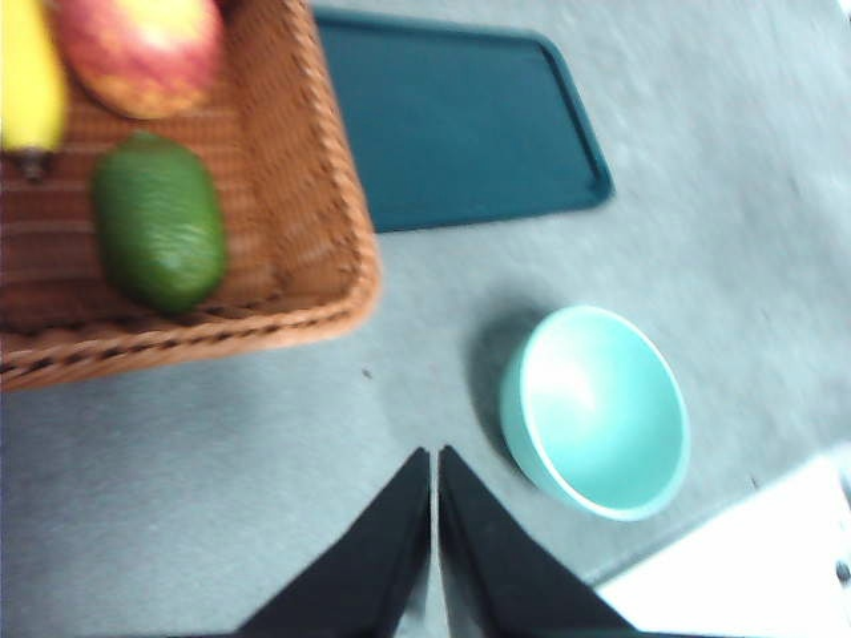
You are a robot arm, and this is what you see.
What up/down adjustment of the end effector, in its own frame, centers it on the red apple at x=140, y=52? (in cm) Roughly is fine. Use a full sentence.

In the gripper frame, the vertical correction needed to align with the red apple at x=140, y=52 is 9 centimeters up.

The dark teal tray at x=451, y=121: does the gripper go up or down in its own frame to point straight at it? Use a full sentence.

For pointing at the dark teal tray at x=451, y=121, the required vertical shift in gripper coordinates is up.

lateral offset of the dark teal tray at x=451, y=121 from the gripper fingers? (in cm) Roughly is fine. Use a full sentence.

The side offset from the fingertips to the dark teal tray at x=451, y=121 works out to 1 centimeter right.

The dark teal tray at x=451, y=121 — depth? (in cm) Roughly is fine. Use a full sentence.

The camera is separated from the dark teal tray at x=451, y=121 by 44 centimeters.

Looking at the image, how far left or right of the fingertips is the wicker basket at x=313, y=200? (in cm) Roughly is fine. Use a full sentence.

Compared with the fingertips, the wicker basket at x=313, y=200 sits off to the side by 6 centimeters left.

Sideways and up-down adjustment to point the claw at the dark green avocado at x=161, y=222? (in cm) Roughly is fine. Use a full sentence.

In its own frame, the gripper should go toward the dark green avocado at x=161, y=222 by 11 centimeters left and 2 centimeters up.

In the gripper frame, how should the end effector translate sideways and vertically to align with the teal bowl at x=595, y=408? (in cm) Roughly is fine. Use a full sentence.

The in-plane displacement from the gripper axis to the teal bowl at x=595, y=408 amounts to 11 centimeters right and 13 centimeters down.

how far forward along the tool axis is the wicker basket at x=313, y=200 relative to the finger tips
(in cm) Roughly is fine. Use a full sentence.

The axial distance from the jaws to the wicker basket at x=313, y=200 is 21 centimeters.

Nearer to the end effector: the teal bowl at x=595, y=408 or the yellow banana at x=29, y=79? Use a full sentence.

Between the yellow banana at x=29, y=79 and the teal bowl at x=595, y=408, the closer to the fingers is the yellow banana.

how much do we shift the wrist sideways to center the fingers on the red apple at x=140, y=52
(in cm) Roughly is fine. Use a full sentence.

The lateral shift required before the jaws line up with the red apple at x=140, y=52 is 13 centimeters left.

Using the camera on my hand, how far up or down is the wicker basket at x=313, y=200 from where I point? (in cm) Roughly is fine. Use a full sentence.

In the wrist view, the vertical jog that puts the tool tip in line with the wicker basket at x=313, y=200 is 2 centimeters up.

